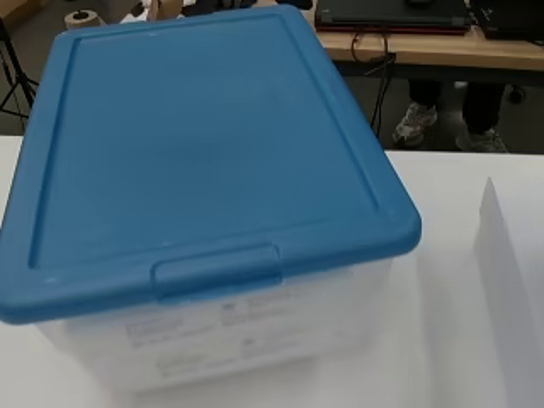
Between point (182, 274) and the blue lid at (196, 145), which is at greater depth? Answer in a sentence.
The more distant is the blue lid at (196, 145).
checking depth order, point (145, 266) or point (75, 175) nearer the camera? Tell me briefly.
point (145, 266)
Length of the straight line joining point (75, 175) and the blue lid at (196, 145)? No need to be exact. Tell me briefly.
roughly 4 inches
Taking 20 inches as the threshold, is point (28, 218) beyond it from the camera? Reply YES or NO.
NO
